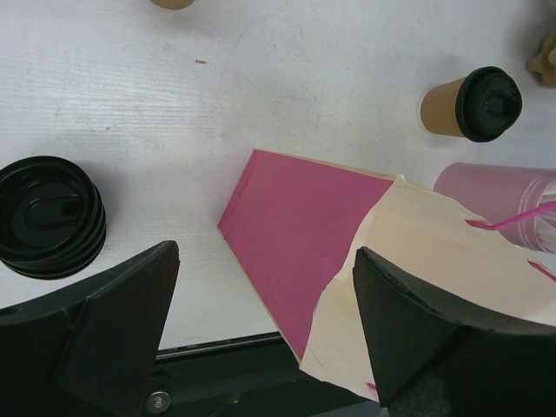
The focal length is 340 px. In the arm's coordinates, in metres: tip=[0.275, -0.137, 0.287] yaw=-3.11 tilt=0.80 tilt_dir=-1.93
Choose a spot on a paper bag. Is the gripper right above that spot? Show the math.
Paper bag: pixel (298, 219)
Going straight down, the gripper lands at: (190, 190)
Offset right in the image ≈ 0.051 m
Offset up in the image ≈ -0.002 m
Image right, in the arm's axes = (cos(yaw), sin(yaw)) = (cos(-3.11), sin(-3.11)) = (-1.000, -0.032)
Image up, in the arm's axes = (-sin(yaw), cos(yaw)) = (0.032, -1.000)
Move = offset right × image right + offset up × image up = 0.051 × (-1.000, -0.032) + (-0.002) × (0.032, -1.000) = (-0.051, 0.000) m
Target = tip + move = (0.275, -0.137) + (-0.051, 0.000) = (0.224, -0.137) m
Distance to move = √((-0.051)² + 0.000²) = 0.051 m
Lined up (within 0.02 m)? 0.051 ≥ 0.02, so no
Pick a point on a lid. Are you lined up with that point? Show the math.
Lid: pixel (489, 104)
Going straight down, the gripper lands at: (190, 190)
Offset right in the image ≈ 0.338 m
Offset up in the image ≈ 0.105 m
Image right, in the arm's axes = (cos(yaw), sin(yaw)) = (cos(-3.11), sin(-3.11)) = (-1.000, -0.032)
Image up, in the arm's axes = (-sin(yaw), cos(yaw)) = (0.032, -1.000)
Move = offset right × image right + offset up × image up = 0.338 × (-1.000, -0.032) + 0.105 × (0.032, -1.000) = (-0.335, -0.116) m
Target = tip + move = (0.275, -0.137) + (-0.335, -0.116) = (-0.060, -0.253) m
Distance to move = √((-0.335)² + (-0.116)²) = 0.355 m
Lined up (within 0.02 m)? 0.355 ≥ 0.02, so no
